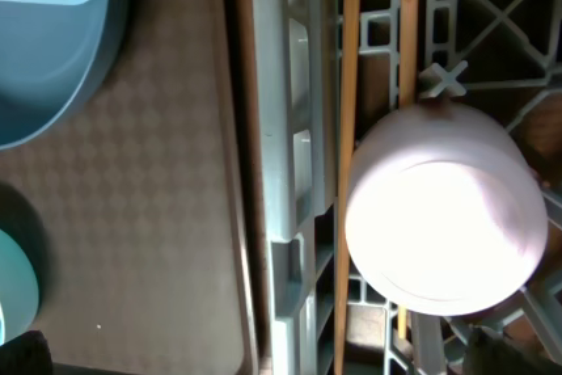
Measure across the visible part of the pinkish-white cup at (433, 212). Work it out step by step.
Physical span ≈ 5.7 cm
Edge pixels: (348, 247), (533, 173)
Apparent span = sqrt((533 - 348)^2 + (247 - 173)^2) = 199 px
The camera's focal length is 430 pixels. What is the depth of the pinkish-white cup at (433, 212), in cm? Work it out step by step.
Depth = focal length * physical span / apparent span = 430 * 5.7 / 199 = 12.3 cm
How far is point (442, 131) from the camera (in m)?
0.13
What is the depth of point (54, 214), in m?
0.31
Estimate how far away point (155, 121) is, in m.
0.27
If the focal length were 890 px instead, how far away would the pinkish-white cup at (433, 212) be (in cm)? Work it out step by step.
Depth = focal length * physical span / apparent span = 890 * 5.7 / 199 = 25.5 cm
